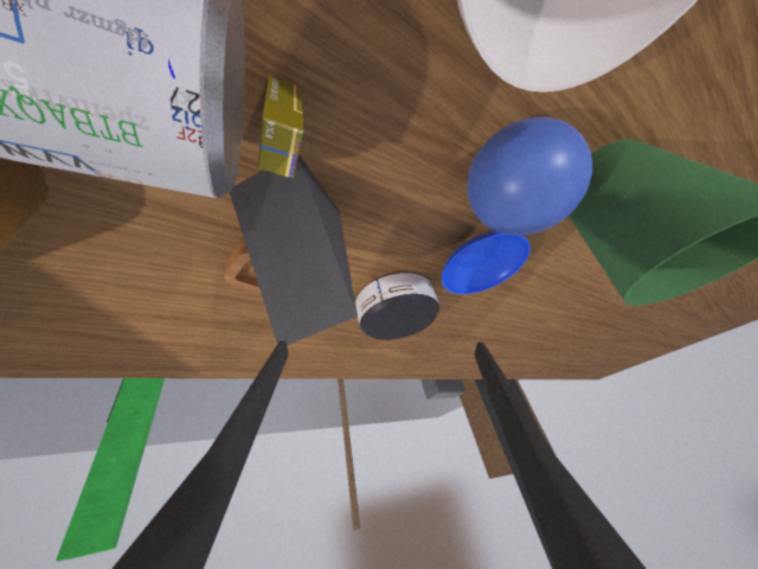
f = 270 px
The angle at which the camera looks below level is 37°.
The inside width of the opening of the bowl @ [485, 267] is 0.080m.
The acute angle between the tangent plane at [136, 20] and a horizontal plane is 40°.
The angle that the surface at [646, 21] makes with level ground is 76°.
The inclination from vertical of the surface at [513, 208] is 51°.
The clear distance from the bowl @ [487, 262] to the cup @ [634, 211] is 0.035m.
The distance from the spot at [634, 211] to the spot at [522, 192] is 0.086m.
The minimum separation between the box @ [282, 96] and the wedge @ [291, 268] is 0.011m.
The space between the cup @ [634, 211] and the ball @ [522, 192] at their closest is 0.034m.
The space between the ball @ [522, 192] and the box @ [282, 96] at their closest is 0.100m.
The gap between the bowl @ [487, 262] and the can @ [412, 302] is 0.013m.
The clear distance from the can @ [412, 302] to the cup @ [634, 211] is 0.128m.
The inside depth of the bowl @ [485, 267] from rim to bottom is 0.018m.
